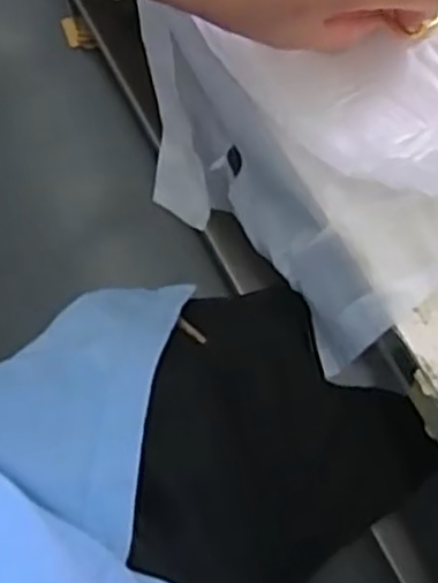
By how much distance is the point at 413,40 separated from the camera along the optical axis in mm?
419

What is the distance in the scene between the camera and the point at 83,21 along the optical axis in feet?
4.423

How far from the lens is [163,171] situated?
1.870ft

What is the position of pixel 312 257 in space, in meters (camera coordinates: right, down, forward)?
(0.048, -0.018, 0.403)

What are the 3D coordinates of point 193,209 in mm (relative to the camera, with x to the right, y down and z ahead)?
(-17, -58, 544)

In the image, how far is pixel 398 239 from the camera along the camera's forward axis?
37.4 cm

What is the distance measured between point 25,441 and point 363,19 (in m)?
0.281

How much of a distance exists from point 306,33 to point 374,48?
0.166 ft

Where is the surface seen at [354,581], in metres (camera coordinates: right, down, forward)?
(0.139, 0.287, 0.829)

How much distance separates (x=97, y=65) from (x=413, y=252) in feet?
3.766

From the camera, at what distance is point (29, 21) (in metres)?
1.367

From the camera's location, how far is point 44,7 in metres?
1.349

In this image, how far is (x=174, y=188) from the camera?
0.565 meters

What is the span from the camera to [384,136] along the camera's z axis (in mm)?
381

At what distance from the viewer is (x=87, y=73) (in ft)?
4.661
